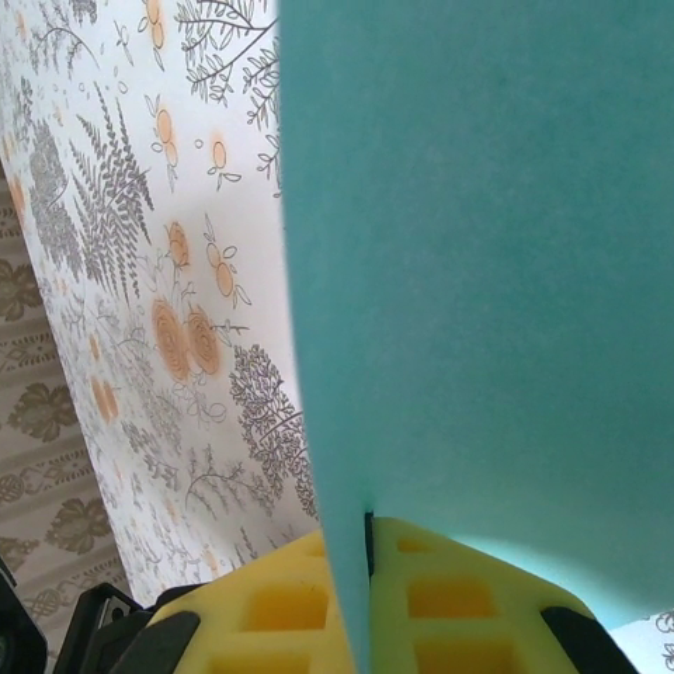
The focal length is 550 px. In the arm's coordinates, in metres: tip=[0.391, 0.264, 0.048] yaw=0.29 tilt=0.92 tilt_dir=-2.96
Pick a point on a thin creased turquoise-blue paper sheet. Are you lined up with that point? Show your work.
Thin creased turquoise-blue paper sheet: pixel (546, 197)
Spot straight below the gripper: (431, 510)
Offset right in the image ≈ 0.012 m
Offset up in the image ≈ 0.057 m
Image right, in the arm's axes = (cos(yaw), sin(yaw)) = (cos(0.29), sin(0.29)) = (0.958, 0.286)
Image up, in the arm's axes = (-sin(yaw), cos(yaw)) = (-0.286, 0.958)
Move = offset right * image right + offset up * image up = 0.012 * (0.958, 0.286) + 0.057 * (-0.286, 0.958) = (-0.005, 0.058) m
New position = tip + move = (0.391, 0.264) + (-0.005, 0.058) = (0.386, 0.322) m
Distance to move = sqrt((-0.005)^2 + 0.058^2) = 0.058 m
Lined up (within 0.02 m)? 0.058 >= 0.02, so no
